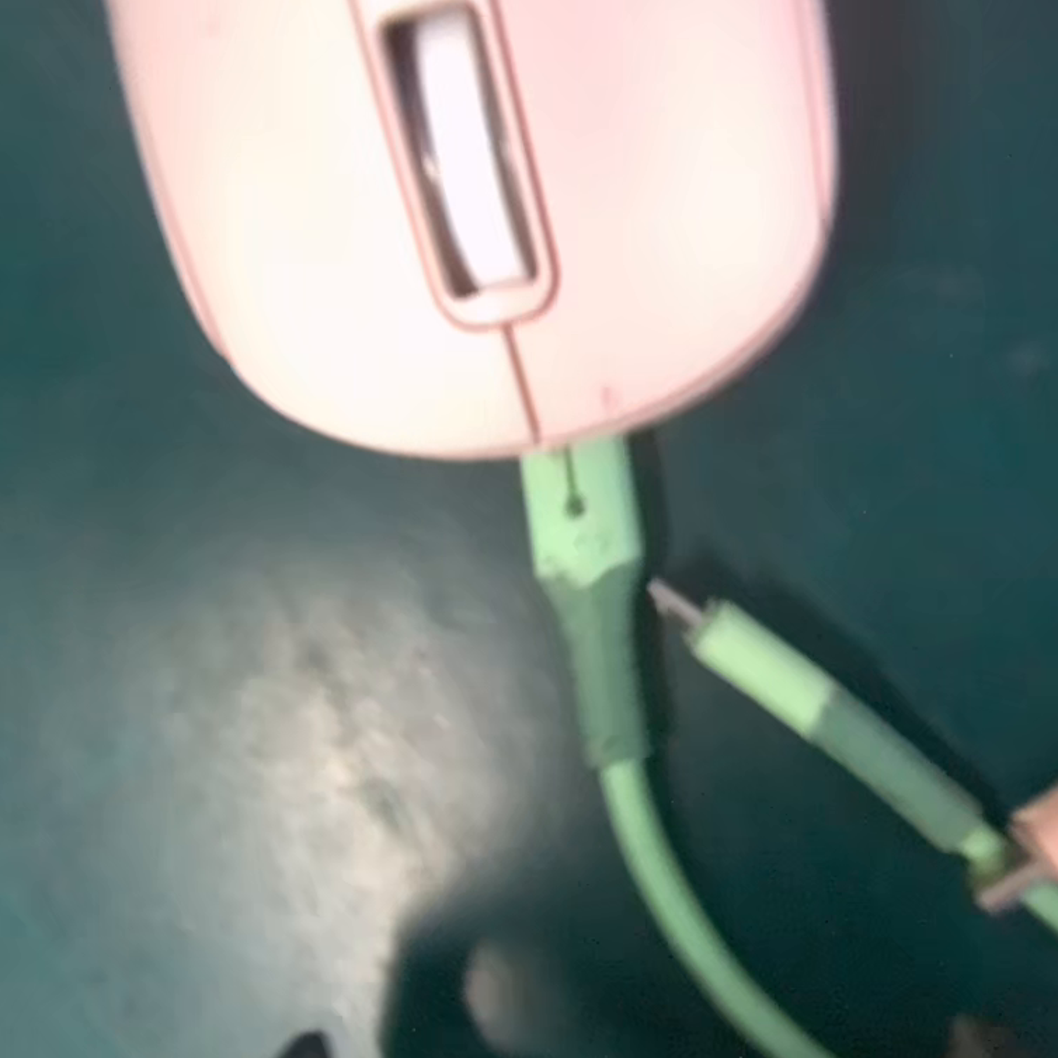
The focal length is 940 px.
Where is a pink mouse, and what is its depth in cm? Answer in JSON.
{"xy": [469, 30], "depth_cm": 7.4}
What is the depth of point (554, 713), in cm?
10.3
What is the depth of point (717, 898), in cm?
10.1
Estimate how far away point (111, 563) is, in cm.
10.8
